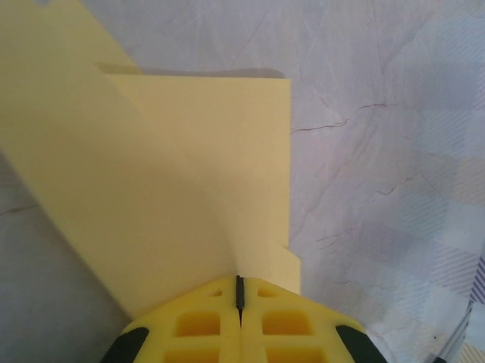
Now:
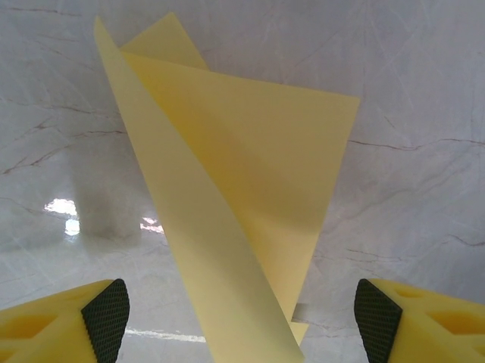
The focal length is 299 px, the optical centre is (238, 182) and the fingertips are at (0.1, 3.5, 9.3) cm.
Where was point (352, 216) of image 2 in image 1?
[314, 207]
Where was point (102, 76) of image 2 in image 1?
out of view
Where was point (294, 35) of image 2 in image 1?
[229, 17]
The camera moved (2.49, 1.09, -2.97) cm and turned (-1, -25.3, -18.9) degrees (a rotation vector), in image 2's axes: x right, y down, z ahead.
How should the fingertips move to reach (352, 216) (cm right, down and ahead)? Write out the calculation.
Match in image 1: (314, 207)
Lens distortion: small
Corrected for the turn = (314, 207) rotated by (1, 25.3, 18.9) degrees = (465, 261)
Parallax in x = 465 - 352 = 113 px
Pixels from centre = 465 - 238 = 227 px
Depth = (focal length · move right - pixels from centre · move ahead) / parallax = (299 · 2.49 - 227 · (-2.97)) / 113 = (744.51 - (-674.19)) / 113 = 1418.7 / 113 = 12.6 cm
Right of the camera = (x - centre x) · depth / focal length = (352 - 238) · 12.6 / 299 = 4.8 cm
Down from the camera = (y - centre y) · depth / focal length = (216 - 182) · 12.6 / 299 = 1.4 cm
Offset = (right, down, depth) - fingertips = (4.8, 1.4, 12.6) - (0.1, 3.5, 9.3) = (4.7, -2.1, 3.3) cm
Between the fingers? no
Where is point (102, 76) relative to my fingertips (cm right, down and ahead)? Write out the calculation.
Match in image 1: out of view, so can't triangulate
Estimated depth ≈ 8.9 cm
Right of the camera = (x - centre x) · depth / focal length = (102 - 238) · 8.9 / 299 = -4.0 cm
Down from the camera = (y - centre y) · depth / focal length = (76 - 182) · 8.9 / 299 = -3.2 cm
Offset = (right, down, depth) - fingertips = (-4.0, -3.2, 8.9) - (0.1, 3.5, 9.3) = (-4.1, -6.7, -0.4) cm
Between the fingers? no
